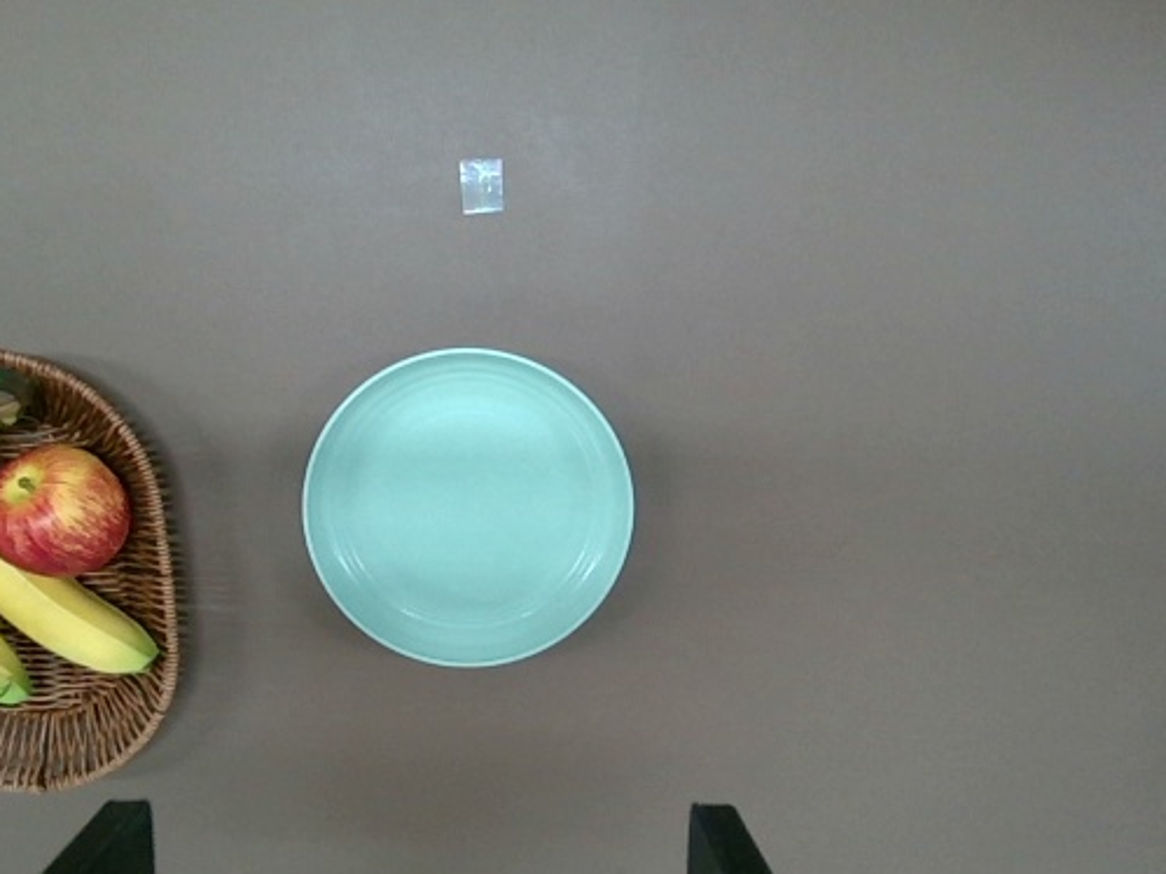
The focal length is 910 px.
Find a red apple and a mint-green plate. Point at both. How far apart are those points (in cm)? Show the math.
Red apple: at (57, 510), depth ≈ 48.9 cm
Mint-green plate: at (466, 491), depth ≈ 56.2 cm
Difference in the image plane ≈ 22.1 cm
Depth difference = 56.2 - 48.9 = 7.3 cm
Total distance = sqrt(difference in the image plane^2 + depth difference^2) = sqrt(22.1^2 + 7.3^2) = 23.3 cm
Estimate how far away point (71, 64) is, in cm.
50.9
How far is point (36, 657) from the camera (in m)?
0.58
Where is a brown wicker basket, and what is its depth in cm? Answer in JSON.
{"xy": [87, 720], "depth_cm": 58.3}
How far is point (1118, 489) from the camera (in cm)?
56.9
